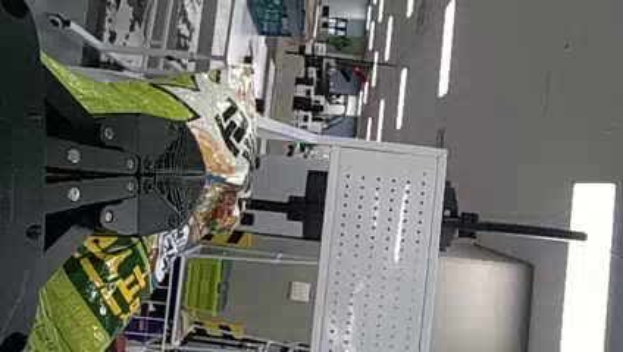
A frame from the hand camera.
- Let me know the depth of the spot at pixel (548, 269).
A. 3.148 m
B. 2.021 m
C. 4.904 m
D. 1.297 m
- B.
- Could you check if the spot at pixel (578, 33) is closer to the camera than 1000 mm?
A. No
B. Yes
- A.
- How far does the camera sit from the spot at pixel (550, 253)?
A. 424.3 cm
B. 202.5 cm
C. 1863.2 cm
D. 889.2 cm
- B.
